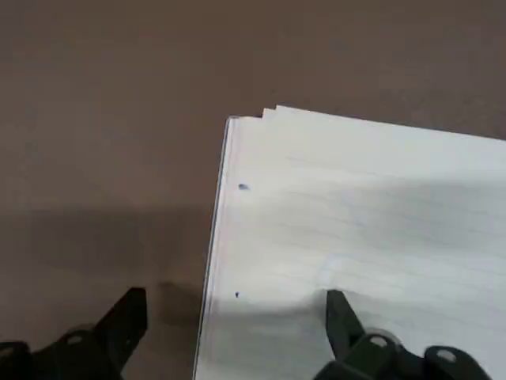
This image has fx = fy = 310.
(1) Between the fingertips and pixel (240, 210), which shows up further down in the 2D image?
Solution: The fingertips.
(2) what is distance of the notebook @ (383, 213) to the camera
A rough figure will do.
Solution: Approximately 142 millimetres.
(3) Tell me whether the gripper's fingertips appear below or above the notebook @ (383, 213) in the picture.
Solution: Below.
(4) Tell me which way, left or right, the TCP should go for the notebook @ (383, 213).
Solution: Right.
